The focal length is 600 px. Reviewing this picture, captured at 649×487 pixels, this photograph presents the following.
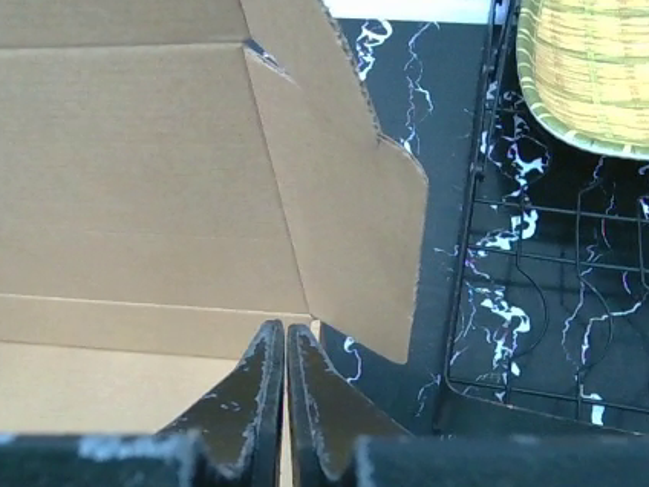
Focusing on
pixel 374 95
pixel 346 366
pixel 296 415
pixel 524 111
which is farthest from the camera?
pixel 374 95

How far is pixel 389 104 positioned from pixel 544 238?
0.160 meters

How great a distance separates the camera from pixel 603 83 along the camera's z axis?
1.442 ft

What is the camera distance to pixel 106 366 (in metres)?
0.364

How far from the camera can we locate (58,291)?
0.961 feet

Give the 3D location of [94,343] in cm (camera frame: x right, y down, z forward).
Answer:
(-14.2, 6.2, 36.1)

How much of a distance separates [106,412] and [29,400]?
2.05 inches

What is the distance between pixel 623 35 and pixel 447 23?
0.451ft

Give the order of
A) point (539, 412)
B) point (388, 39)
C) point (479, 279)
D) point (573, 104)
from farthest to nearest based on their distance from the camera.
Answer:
point (388, 39)
point (573, 104)
point (479, 279)
point (539, 412)

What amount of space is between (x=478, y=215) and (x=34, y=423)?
1.027 feet

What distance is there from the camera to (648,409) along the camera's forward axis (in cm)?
33.1

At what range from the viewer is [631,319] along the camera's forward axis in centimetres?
36.1

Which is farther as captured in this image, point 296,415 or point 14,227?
point 14,227

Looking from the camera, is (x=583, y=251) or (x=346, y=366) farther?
(x=583, y=251)

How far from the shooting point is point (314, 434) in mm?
80

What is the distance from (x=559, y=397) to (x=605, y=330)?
0.054m

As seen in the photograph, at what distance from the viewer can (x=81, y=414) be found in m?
0.351

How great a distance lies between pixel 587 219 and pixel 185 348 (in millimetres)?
270

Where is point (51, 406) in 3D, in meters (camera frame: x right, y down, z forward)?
(-0.167, 0.100, 0.354)

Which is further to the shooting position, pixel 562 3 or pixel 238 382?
pixel 562 3

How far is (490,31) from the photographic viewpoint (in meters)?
0.496

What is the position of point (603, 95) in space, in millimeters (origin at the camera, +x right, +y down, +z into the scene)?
(196, -104, 433)

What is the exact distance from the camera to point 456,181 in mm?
428
